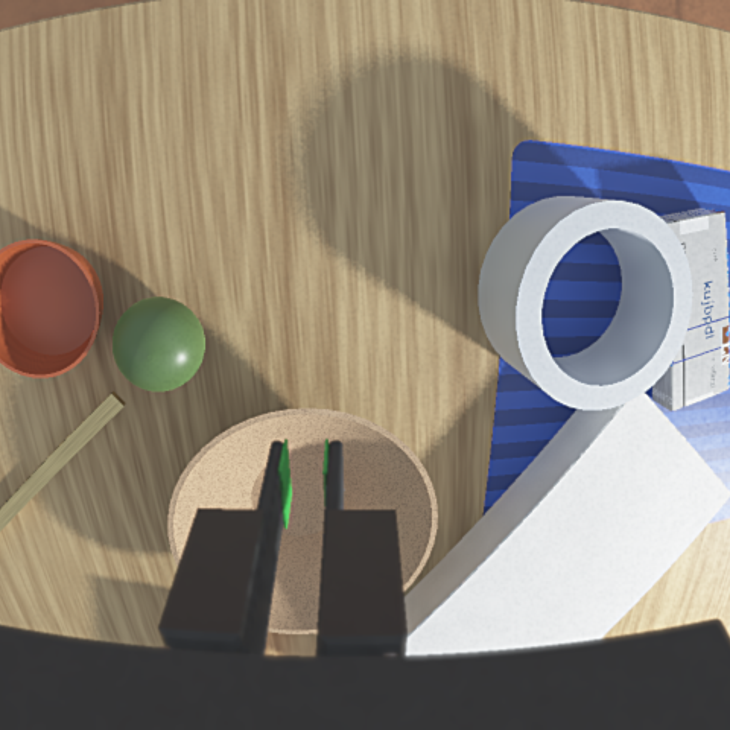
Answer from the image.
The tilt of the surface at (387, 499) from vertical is 46°.
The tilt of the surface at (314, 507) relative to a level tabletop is 0°.
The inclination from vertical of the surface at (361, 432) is 42°.
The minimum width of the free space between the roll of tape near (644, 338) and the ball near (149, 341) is 14 centimeters.
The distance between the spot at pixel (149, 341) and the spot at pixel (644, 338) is 24 centimeters.
